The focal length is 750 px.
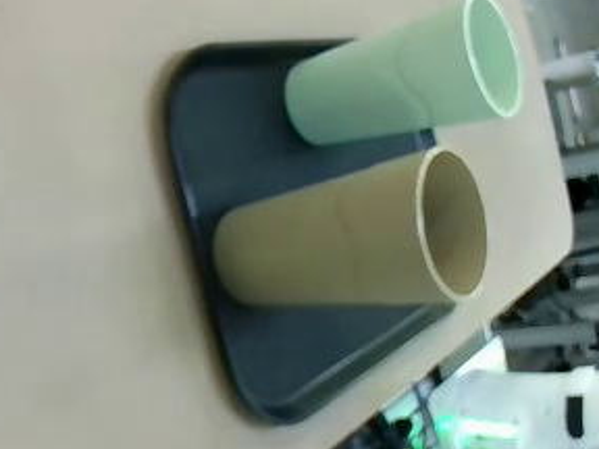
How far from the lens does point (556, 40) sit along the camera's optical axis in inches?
129.40

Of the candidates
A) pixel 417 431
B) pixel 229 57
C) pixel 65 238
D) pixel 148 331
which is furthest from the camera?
pixel 417 431

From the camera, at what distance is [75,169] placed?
41.1 centimetres

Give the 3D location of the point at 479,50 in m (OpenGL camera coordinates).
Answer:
(0.128, 0.124, -0.521)

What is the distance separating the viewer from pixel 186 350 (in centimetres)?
45.8

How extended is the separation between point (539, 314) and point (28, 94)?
2.411 meters

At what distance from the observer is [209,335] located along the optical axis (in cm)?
47.5

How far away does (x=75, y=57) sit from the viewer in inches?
16.58

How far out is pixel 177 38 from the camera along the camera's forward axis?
488mm

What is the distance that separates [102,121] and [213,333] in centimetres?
15.1

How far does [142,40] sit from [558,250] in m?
0.724

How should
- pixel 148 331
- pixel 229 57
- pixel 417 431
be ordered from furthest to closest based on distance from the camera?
1. pixel 417 431
2. pixel 229 57
3. pixel 148 331

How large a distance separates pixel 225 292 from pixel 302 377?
3.82 inches

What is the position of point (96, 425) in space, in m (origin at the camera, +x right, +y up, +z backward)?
(-0.111, -0.110, -0.396)

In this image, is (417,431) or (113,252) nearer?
(113,252)

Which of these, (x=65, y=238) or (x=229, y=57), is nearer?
(x=65, y=238)

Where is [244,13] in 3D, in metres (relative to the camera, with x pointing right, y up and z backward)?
(-0.040, 0.157, -0.547)

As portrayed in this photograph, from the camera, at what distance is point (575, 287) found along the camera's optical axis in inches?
101.62

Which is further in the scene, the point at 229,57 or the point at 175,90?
the point at 229,57

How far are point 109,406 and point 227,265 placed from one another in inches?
4.70

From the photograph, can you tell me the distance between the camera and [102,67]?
1.430 ft

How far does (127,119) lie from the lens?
447 mm

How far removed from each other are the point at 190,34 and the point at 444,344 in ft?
1.263
